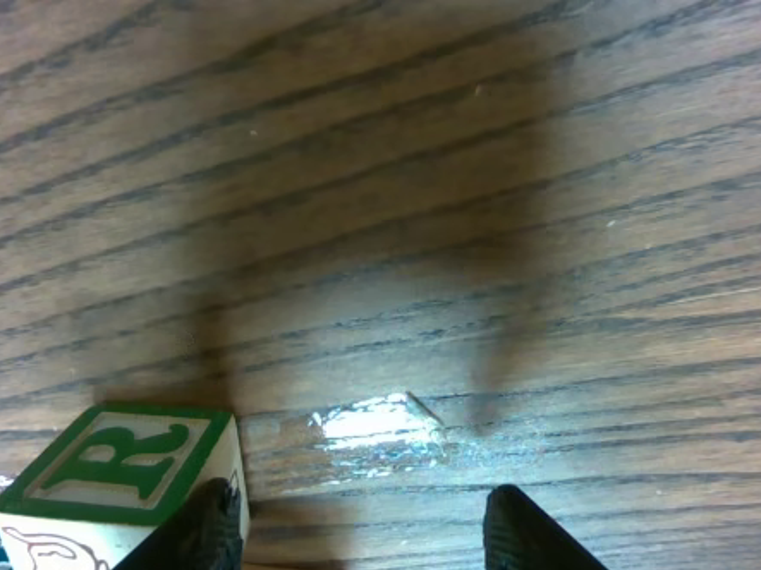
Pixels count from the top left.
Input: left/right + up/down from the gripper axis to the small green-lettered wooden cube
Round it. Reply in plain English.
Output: Just 0.04 metres to the left and 0.01 metres up.
